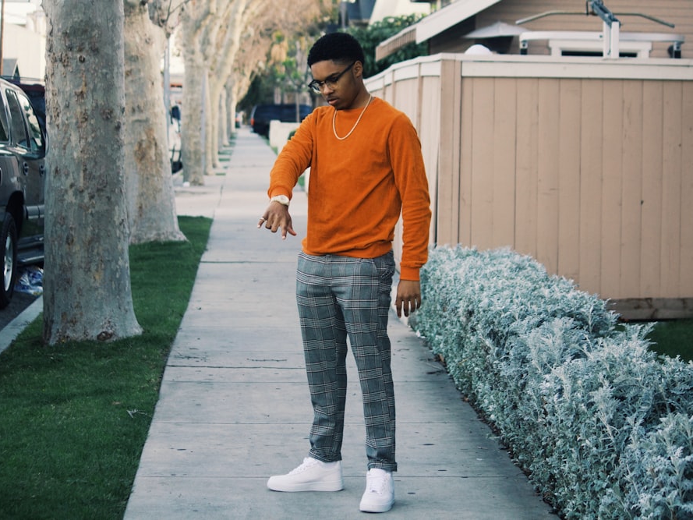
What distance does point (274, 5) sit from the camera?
46472 mm

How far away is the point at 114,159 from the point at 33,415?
2.26 metres

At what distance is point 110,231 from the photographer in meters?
7.57

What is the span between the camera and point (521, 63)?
876cm

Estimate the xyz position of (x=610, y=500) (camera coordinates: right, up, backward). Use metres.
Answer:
(0.87, -0.79, -3.69)

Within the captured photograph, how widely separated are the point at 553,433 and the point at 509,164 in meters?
4.77

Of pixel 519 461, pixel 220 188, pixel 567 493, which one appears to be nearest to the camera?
pixel 567 493

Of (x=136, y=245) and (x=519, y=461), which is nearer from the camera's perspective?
(x=519, y=461)

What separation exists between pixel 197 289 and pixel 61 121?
3239 mm

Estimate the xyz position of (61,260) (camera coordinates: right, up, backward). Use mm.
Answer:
(-1914, 0, -7506)

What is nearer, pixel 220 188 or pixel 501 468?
pixel 501 468

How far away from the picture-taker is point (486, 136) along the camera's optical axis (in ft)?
28.9

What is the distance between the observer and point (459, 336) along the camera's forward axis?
650cm

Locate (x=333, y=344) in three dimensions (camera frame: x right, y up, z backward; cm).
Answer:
(-5, -35, -463)

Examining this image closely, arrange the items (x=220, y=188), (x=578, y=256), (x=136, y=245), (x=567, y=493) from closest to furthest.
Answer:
(x=567, y=493), (x=578, y=256), (x=136, y=245), (x=220, y=188)

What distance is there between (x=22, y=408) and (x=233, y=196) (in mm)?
16159

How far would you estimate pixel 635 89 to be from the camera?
896 centimetres

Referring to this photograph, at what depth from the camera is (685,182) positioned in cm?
911

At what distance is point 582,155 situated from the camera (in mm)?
8975

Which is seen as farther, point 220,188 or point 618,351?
point 220,188

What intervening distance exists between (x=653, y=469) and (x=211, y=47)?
984 inches

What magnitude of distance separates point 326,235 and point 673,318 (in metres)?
5.63

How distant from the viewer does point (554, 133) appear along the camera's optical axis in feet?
29.3
